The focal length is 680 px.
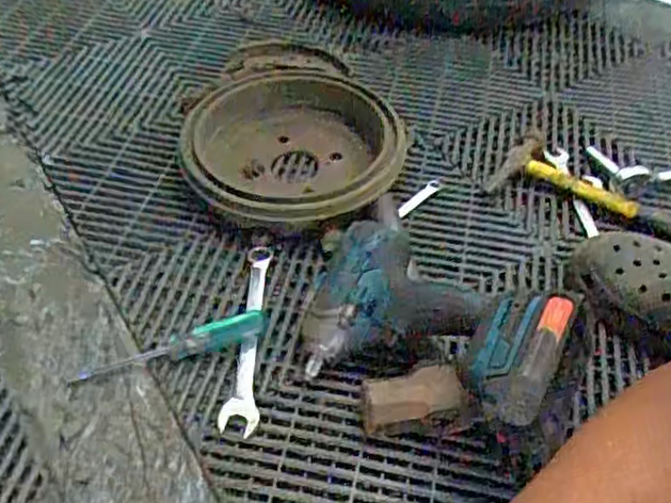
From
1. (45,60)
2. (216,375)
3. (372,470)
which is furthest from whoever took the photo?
(45,60)

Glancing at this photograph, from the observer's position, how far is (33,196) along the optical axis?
76.4 cm

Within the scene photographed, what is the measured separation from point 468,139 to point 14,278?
52.6 cm

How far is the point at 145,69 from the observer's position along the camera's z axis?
872mm

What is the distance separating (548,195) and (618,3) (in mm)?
459

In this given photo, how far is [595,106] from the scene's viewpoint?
85.3 cm

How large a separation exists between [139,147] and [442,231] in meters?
0.369

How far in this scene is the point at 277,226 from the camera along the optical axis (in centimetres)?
67.5

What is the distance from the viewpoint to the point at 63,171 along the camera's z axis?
78.0 cm

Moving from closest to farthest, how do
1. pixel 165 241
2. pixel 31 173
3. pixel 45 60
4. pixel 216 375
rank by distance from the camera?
pixel 216 375 → pixel 165 241 → pixel 31 173 → pixel 45 60

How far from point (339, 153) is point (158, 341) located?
1.023 ft

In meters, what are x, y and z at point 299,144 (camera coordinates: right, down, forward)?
(-0.044, -0.130, 0.820)

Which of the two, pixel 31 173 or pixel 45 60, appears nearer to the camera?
pixel 31 173

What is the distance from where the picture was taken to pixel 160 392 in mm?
599

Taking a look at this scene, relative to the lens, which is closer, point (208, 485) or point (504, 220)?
point (208, 485)

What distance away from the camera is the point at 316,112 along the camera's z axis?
807mm

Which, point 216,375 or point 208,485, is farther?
point 216,375

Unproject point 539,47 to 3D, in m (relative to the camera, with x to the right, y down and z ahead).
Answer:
(0.276, -0.277, 0.913)

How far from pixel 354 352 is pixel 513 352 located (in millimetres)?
155

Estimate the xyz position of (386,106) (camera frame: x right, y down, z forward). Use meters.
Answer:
(0.063, -0.179, 0.831)

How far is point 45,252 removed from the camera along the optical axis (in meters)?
0.711

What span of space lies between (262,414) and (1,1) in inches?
32.37

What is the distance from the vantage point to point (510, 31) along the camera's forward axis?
0.912 meters
